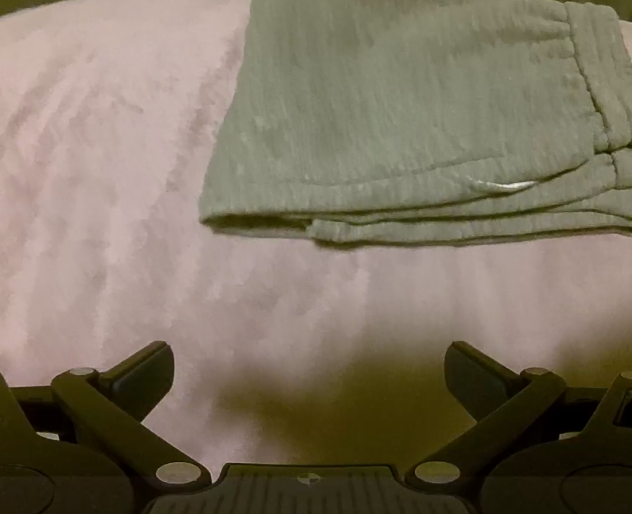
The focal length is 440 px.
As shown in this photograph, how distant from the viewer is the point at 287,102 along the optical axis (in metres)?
0.288

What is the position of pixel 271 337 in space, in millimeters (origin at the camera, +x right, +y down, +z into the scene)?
(-30, 53, 287)

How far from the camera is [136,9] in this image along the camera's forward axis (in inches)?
18.23

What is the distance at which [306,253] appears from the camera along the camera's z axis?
30.9 cm

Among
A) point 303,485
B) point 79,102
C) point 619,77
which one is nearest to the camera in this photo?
point 303,485

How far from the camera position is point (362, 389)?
26.8 cm

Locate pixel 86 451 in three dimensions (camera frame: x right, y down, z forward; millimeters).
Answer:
(-39, 33, 62)

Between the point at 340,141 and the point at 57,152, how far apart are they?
0.262m

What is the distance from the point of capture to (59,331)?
0.925 feet

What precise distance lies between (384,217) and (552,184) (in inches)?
4.51

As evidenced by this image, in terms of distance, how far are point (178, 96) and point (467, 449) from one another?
38.1 centimetres

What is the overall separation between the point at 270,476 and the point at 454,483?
0.094 feet

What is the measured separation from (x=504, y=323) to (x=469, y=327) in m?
0.027

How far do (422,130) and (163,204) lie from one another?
0.649 feet

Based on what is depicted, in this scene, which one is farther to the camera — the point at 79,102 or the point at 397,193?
the point at 79,102

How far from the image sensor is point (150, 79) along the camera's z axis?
0.385m

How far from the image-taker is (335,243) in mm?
311

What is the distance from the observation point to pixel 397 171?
0.865 ft

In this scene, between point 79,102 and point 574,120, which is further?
point 79,102

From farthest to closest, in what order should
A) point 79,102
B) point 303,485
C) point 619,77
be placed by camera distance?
point 79,102 > point 619,77 > point 303,485

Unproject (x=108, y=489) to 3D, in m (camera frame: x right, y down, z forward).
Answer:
(-0.031, 0.035, 0.054)

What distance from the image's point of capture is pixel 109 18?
17.98 inches

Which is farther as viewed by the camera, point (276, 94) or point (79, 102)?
point (79, 102)
